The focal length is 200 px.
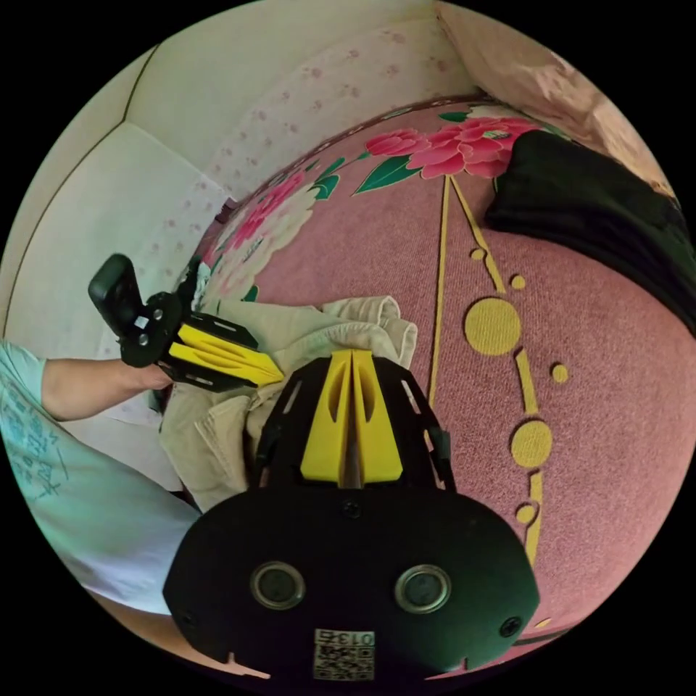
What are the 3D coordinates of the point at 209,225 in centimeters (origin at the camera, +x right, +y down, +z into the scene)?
(-151.9, -139.0, 164.0)

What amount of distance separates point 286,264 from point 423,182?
33.5cm

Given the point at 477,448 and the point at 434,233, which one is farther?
the point at 434,233

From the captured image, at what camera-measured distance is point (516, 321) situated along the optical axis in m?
0.15

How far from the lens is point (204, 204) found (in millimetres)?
1493

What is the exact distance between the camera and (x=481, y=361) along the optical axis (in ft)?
0.52

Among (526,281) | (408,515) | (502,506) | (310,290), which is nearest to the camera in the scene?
(408,515)

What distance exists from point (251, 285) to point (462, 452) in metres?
0.57

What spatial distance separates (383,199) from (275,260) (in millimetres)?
297

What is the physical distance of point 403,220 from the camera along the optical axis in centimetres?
27.8

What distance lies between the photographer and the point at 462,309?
183 mm

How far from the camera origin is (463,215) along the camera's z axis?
21.9 centimetres

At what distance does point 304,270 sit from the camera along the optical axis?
0.37m

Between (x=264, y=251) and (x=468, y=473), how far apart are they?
2.255 ft

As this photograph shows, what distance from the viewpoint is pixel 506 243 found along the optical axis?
172mm

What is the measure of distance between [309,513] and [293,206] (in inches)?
31.50

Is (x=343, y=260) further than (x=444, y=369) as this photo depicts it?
Yes

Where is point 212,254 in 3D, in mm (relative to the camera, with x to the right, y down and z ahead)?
(-1083, -788, 1294)

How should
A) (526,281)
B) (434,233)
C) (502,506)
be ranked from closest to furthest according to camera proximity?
(502,506) → (526,281) → (434,233)

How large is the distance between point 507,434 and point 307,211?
0.65 meters

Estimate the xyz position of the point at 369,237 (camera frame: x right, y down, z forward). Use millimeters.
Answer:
(34, -193, 304)

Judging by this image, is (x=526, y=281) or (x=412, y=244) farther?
(x=412, y=244)

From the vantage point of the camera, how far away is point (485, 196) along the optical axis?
208 mm
